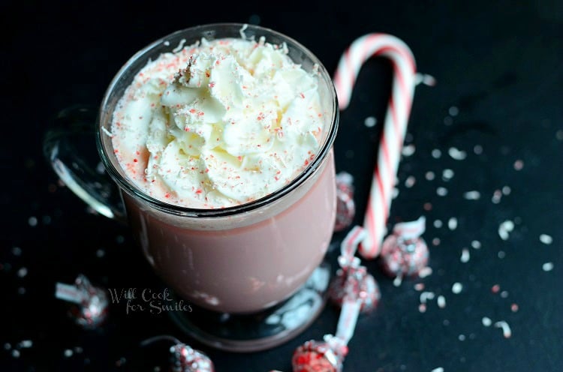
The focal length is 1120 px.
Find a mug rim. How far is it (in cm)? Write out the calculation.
Location: (238, 207)
Edges: (98, 148), (337, 115)
Size in pixels = √((337 - 98)² + (148 - 115)²) = 241 px
Physical size ≈ 8.4 cm
Depth = focal length · physical size / size in pixels = 1120 · 8.4 / 241 = 39.0 cm
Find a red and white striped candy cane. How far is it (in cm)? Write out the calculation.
Location: (390, 123)
Edges: (377, 33), (379, 251)
Size in pixels = √((379 - 377)² + (251 - 33)²) = 218 px
Physical size ≈ 10.3 cm
Depth = focal length · physical size / size in pixels = 1120 · 10.3 / 218 = 52.9 cm
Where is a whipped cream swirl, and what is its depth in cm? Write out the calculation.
Location: (218, 124)
Edges: (115, 145), (319, 103)
Size in pixels = √((319 - 115)² + (145 - 103)²) = 208 px
Physical size ≈ 7.4 cm
Depth = focal length · physical size / size in pixels = 1120 · 7.4 / 208 = 39.8 cm
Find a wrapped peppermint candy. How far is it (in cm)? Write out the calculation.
Location: (353, 275)
Edges: (350, 230), (360, 310)
Size in pixels = √((360 - 350)² + (310 - 230)²) = 81 px
Physical size ≈ 3.5 cm
Depth = focal length · physical size / size in pixels = 1120 · 3.5 / 81 = 48.4 cm
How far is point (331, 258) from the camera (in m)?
0.506
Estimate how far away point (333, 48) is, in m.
0.571
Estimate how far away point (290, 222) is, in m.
0.409
